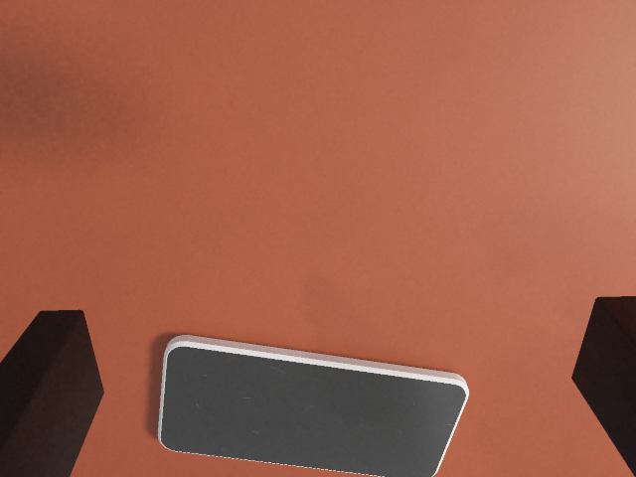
In the direction the gripper is pointing, how far off is the spot at pixel column 238, row 272? (in mm) Roughly is fine. Use a full sentence. Projected onto the approach axis, the distance from the fingertips to the spot at pixel column 238, row 272 comes to 123 mm.
is the spot at pixel column 230, row 339 more right than the gripper fingers
Reply YES or NO. NO.
Check the distance from my fingertips to the phone @ column 306, row 408. (in mm) Roughly is fine. Use a full sentence. The straight-line distance between the gripper tips and the phone @ column 306, row 408 is 175 mm.
Estimate the straight-line distance from the gripper tips to the spot at pixel column 543, row 105. (in mm) Roughly is fine. Use a full sentence. The spot at pixel column 543, row 105 lies roughly 154 mm from the fingertips.
Does the TCP fall short of the spot at pixel column 230, row 339 after 220 mm along its heading? Reply YES or NO. NO.
What's the left-right separation from the fingertips to the spot at pixel column 238, row 272? (in mm) Roughly is fine. Use a full sentence. To be in line with the spot at pixel column 238, row 272, the fingertips should slide 38 mm to the left.
